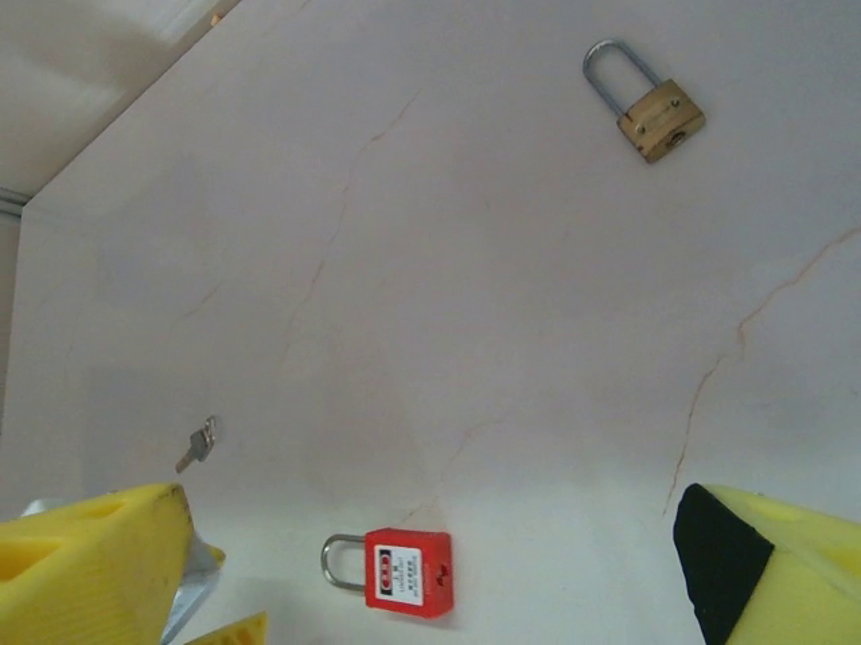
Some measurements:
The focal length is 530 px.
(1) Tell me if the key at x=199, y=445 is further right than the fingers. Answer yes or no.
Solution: No
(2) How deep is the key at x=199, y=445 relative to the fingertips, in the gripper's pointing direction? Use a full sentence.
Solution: The key at x=199, y=445 lies ahead of the gripper tips, along the gripper axis, by 26.3 cm.
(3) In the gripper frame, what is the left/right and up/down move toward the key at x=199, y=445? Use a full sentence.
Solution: The alignment correction needed for the key at x=199, y=445 in the gripper frame is 18.7 cm left and 20.6 cm down.
